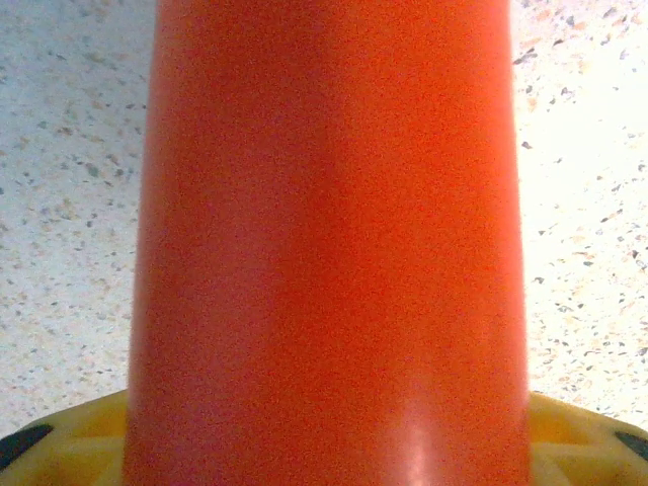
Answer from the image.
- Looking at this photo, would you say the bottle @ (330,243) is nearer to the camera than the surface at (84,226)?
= Yep.
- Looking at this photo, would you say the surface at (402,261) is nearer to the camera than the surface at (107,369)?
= Yep.
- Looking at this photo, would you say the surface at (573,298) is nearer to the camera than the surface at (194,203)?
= Nope.
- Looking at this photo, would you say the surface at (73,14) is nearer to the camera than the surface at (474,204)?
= Nope.
